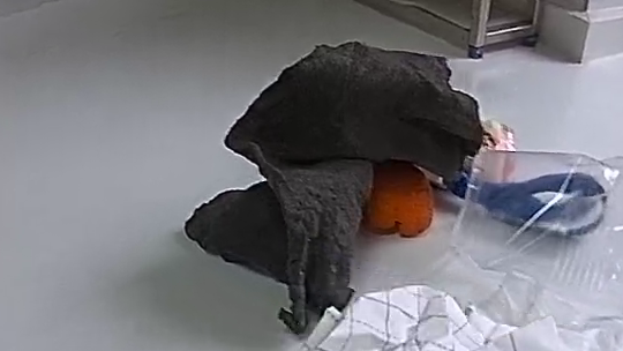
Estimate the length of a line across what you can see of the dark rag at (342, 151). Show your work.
Actual size ≈ 12.4 cm
Opposite edges: (245, 266), (426, 55)
Size in the image = √((426 − 245)² + (266 − 55)²) = 278 px
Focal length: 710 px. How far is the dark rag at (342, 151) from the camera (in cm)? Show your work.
Depth = focal length × actual size ÷ size in the image = 710 × 12.4 ÷ 278 = 31.7 cm
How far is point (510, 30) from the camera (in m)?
0.559
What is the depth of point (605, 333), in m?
0.248
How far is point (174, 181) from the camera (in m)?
0.383
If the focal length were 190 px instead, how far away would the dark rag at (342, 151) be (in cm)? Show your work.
Depth = focal length × actual size ÷ size in the image = 190 × 12.4 ÷ 278 = 8.5 cm
